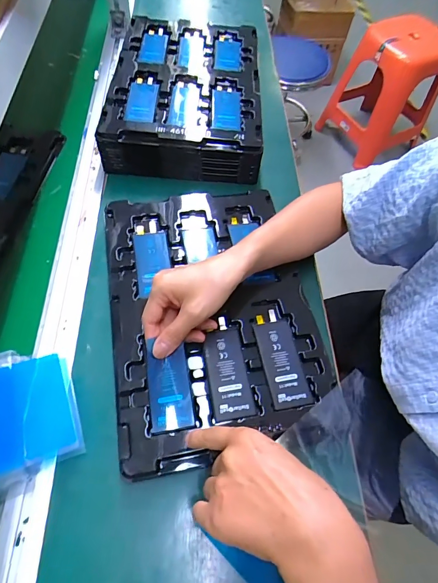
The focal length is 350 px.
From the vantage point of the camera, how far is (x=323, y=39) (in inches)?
62.45

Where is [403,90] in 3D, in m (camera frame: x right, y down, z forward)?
(0.690, -0.752, 1.320)

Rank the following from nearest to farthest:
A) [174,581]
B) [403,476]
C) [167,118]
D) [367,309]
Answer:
[174,581] < [403,476] < [167,118] < [367,309]

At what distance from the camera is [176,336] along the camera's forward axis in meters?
0.35

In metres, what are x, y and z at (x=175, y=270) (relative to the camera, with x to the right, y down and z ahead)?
(-0.044, -0.021, 0.357)

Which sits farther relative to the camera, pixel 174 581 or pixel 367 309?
pixel 367 309

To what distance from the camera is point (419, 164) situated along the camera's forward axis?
35.5cm

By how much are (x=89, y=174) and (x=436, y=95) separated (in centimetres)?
145.0

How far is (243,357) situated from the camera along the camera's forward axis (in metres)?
0.39

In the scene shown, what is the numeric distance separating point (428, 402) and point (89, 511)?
0.33 meters

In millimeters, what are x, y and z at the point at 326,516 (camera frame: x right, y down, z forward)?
(68, 142, 223)

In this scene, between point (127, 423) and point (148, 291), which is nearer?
point (127, 423)

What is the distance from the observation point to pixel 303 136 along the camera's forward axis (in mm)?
1562

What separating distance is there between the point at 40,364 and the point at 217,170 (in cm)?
35.0

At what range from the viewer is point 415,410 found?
33.0 centimetres

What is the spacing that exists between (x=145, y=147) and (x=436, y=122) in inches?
57.93

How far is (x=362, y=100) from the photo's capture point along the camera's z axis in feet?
5.23

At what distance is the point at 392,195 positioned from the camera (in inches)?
14.76

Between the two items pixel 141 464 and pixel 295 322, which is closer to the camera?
pixel 141 464

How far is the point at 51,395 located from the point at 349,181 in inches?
16.02

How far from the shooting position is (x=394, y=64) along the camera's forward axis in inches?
49.08

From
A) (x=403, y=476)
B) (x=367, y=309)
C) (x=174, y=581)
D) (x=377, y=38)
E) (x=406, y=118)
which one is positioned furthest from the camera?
(x=406, y=118)

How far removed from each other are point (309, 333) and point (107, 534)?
0.924 feet
